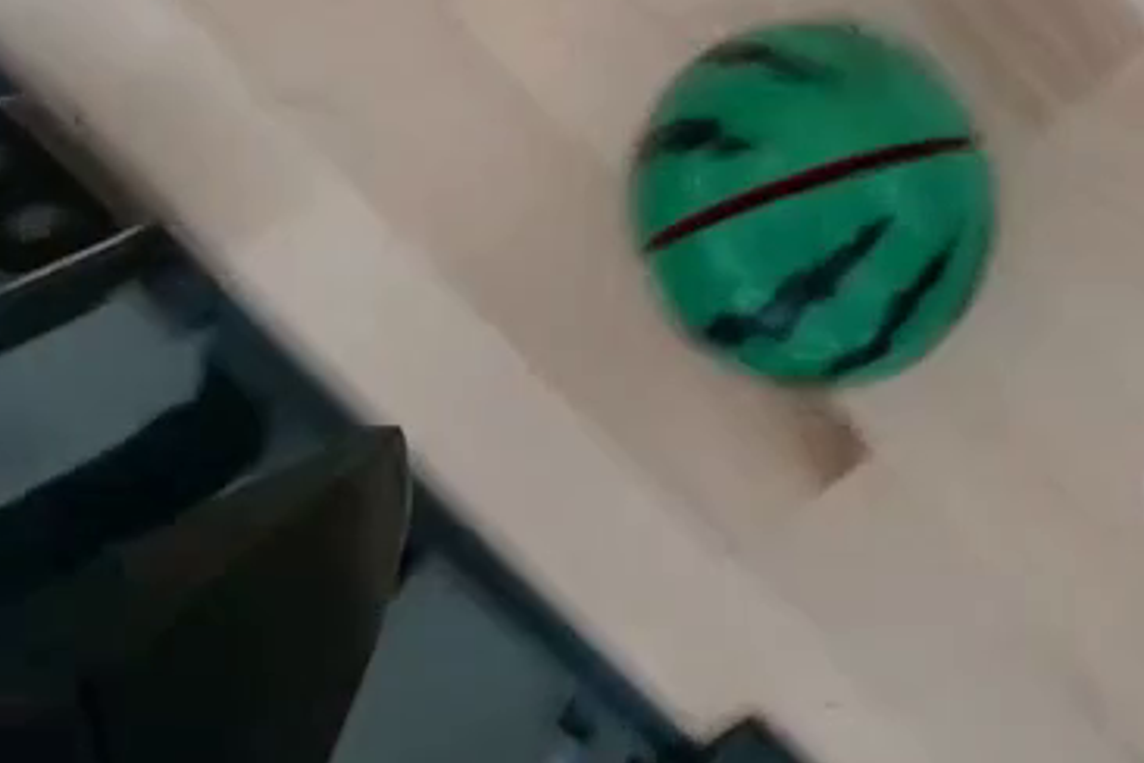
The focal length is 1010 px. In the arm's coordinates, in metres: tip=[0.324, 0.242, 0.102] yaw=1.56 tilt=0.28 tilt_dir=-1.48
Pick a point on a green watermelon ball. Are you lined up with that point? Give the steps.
Green watermelon ball: at (814, 198)
Spot straight below the gripper: (833, 312)
Error right in the picture: about -0.004 m
Error up in the picture: about 0.016 m
Picture right, in the arm's axes = (cos(yaw), sin(yaw)) = (cos(1.56), sin(1.56)) = (0.011, 1.000)
Picture up, in the arm's axes = (-sin(yaw), cos(yaw)) = (-1.000, 0.011)
Move = error right * picture right + error up * picture up = -0.004 * (0.011, 1.000) + 0.016 * (-1.000, 0.011) = (-0.016, -0.004) m
Goal = tip + move = (0.324, 0.242) + (-0.016, -0.004) = (0.308, 0.238) m
Length of the move = sqrt((-0.016)^2 + (-0.004)^2) = 0.016 m
Lined up (within 0.02 m)? 0.016 < 0.02, so yes
